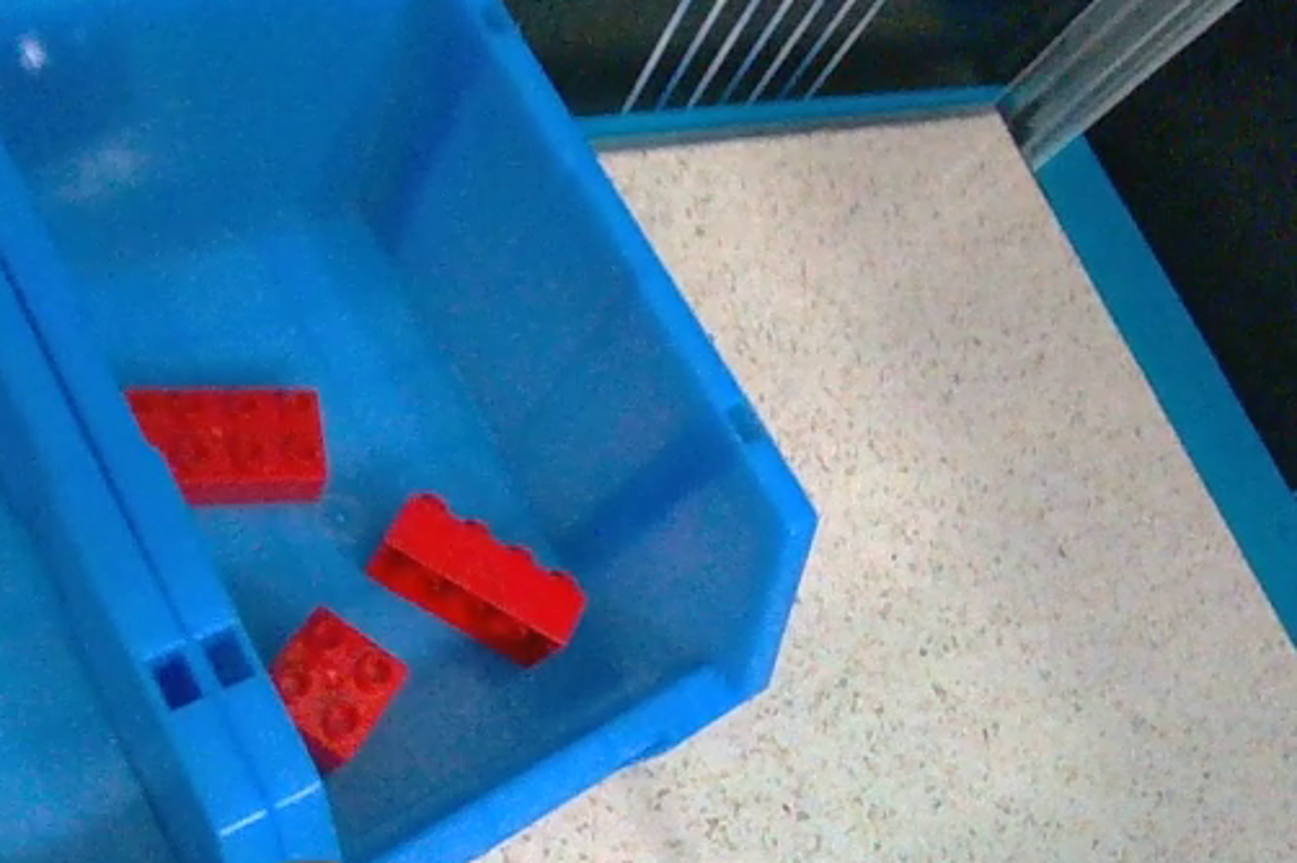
Before I go further, how long is the red lego seen at (479, 582)?
Roughly 63 millimetres
please estimate depth for the blue tray seen at (290, 161)
Roughly 328 millimetres
